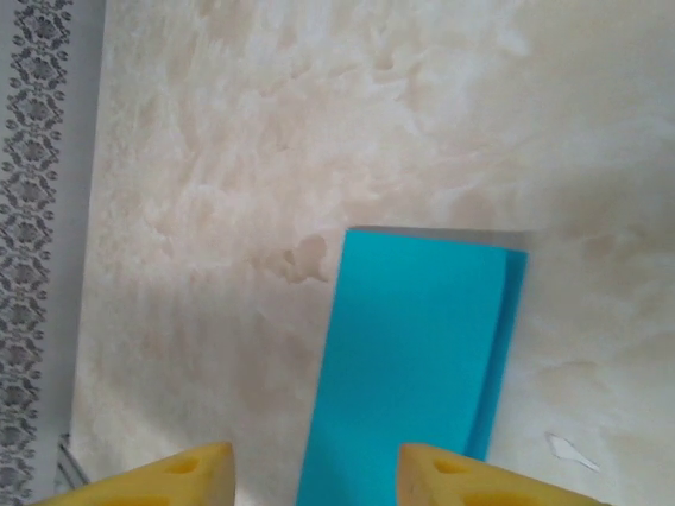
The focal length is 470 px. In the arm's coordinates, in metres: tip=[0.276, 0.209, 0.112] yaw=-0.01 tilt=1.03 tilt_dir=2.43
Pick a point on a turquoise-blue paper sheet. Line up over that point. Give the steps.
Turquoise-blue paper sheet: pixel (426, 308)
Spot straight below the gripper: (556, 418)
Error right in the image ≈ -0.045 m
Error up in the image ≈ 0.041 m
Image right, in the arm's axes = (cos(yaw), sin(yaw)) = (cos(-0.01), sin(-0.01)) = (1.000, -0.010)
Image up, in the arm's axes = (-sin(yaw), cos(yaw)) = (0.010, 1.000)
Move = error right × image right + error up × image up = -0.045 × (1.000, -0.010) + 0.041 × (0.010, 1.000) = (-0.045, 0.041) m
Goal = tip + move = (0.276, 0.209) + (-0.045, 0.041) = (0.231, 0.250) m
Distance to move = √((-0.045)² + 0.041²) = 0.061 m
Already lined up (within 0.02 m)? 0.061 ≥ 0.02, so no
